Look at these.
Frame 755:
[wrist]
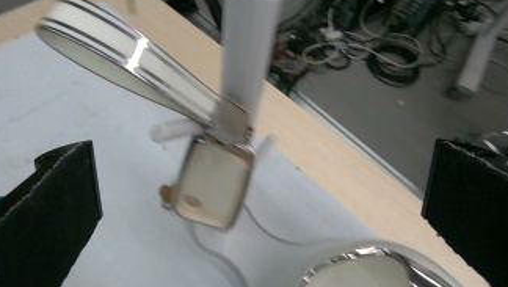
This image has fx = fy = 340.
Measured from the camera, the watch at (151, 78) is 13 centimetres away.
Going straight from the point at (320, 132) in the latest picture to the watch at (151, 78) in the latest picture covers 33 centimetres.
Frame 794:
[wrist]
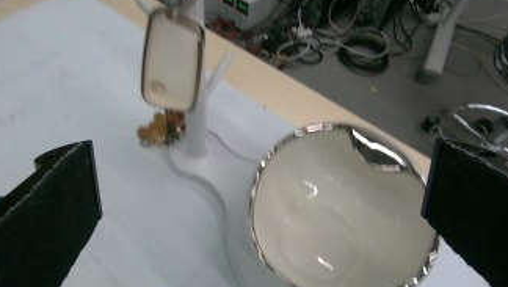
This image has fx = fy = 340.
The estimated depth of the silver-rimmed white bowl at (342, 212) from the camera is 31 centimetres.
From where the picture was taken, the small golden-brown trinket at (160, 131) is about 35 centimetres away.
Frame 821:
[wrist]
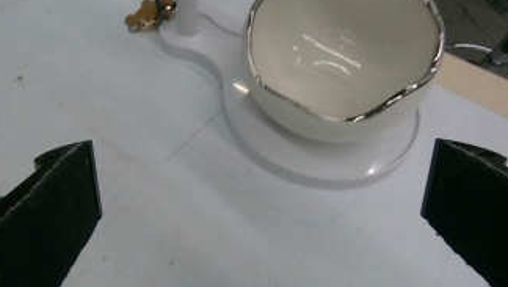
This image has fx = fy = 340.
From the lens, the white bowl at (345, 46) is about 29 centimetres away.
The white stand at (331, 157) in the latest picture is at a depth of 27 centimetres.
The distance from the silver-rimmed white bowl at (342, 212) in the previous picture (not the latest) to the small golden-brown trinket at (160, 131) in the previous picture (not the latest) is 20 centimetres.
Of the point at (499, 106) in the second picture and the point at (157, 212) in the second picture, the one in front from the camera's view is the point at (157, 212) in the second picture.
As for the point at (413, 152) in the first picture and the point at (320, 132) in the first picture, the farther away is the point at (413, 152) in the first picture.
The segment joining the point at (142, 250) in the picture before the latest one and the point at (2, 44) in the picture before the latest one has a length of 36 centimetres.
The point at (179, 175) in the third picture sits 26 centimetres from the camera.
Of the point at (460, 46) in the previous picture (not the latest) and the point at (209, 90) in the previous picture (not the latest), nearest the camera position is the point at (209, 90) in the previous picture (not the latest).
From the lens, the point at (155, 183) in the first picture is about 35 centimetres away.
